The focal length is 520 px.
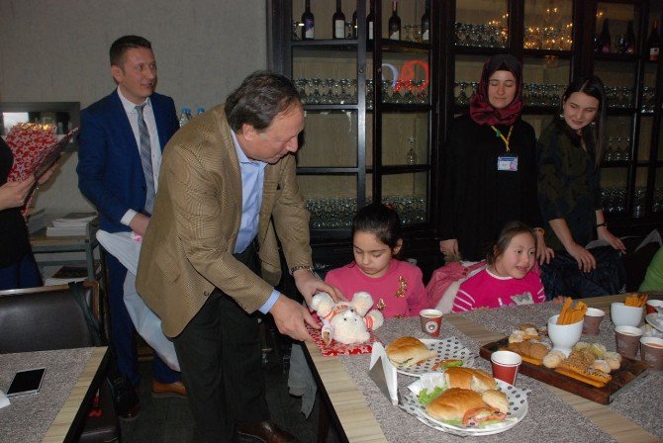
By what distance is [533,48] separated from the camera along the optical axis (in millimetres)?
3480

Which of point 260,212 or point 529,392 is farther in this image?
point 260,212

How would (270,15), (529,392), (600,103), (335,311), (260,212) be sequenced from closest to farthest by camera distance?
(529,392) < (335,311) < (260,212) < (600,103) < (270,15)

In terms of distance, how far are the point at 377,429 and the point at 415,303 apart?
106cm

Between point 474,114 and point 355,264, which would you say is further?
point 474,114

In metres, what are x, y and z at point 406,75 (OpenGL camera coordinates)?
(0.48, 0.93, -3.30)

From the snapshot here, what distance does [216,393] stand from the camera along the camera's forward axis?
6.24ft

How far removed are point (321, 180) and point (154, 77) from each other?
3.99ft

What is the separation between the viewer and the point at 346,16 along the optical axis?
129 inches

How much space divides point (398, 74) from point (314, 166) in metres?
0.81

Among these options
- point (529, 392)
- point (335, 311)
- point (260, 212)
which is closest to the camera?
point (529, 392)

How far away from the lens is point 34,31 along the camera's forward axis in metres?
3.38

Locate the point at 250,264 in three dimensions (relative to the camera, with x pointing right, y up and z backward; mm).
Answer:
(-332, -177, -2119)

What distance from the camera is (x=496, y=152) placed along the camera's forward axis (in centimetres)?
242

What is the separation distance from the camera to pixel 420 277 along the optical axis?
2104mm

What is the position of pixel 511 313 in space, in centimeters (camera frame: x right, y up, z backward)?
(59, -31, -170)

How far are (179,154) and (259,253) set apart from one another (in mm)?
685

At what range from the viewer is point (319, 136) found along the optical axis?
3.27 meters

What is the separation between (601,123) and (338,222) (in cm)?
157

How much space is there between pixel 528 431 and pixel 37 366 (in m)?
1.21

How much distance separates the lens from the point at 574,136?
244 cm

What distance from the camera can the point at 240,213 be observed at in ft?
5.72

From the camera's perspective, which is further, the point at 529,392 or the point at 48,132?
the point at 48,132
